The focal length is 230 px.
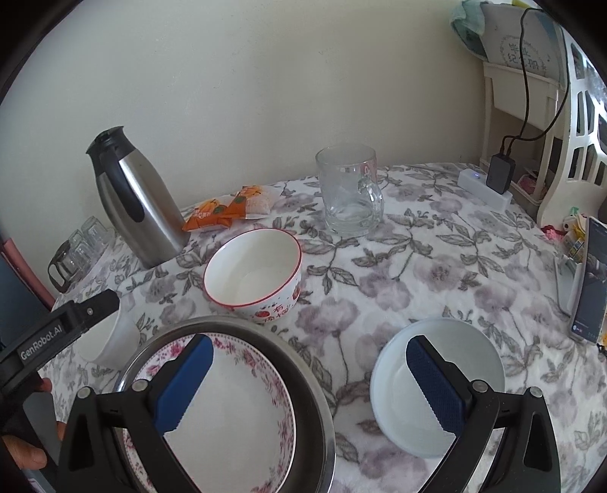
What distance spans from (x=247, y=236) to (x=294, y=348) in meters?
0.147

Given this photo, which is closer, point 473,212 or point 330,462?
point 330,462

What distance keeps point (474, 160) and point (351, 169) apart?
493mm

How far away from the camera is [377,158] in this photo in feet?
1.616

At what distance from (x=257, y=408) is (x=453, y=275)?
26.1cm

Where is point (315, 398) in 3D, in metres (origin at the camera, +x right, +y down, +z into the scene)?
(0.005, 0.093, 0.147)

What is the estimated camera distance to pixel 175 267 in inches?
13.99

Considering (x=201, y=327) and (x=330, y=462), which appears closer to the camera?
(x=330, y=462)

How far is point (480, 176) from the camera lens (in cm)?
34.0

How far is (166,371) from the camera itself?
7.4cm

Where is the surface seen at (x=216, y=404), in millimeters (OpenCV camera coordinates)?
(-86, 129, 180)

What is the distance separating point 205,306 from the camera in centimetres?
29.5

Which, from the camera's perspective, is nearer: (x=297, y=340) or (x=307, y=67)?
(x=297, y=340)

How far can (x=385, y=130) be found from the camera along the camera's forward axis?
44.2 centimetres

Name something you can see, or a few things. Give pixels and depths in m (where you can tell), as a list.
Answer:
- pan (304, 372): 0.163 m
- plate (228, 410): 0.176 m
- glass mug (349, 190)
- round white bowl (400, 399): 0.165 m
- phone (588, 281)
- red-rimmed strawberry bowl (254, 273): 0.314 m

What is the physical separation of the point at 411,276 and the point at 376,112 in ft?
1.254

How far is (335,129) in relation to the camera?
0.445 m

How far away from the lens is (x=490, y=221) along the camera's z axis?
0.984 ft
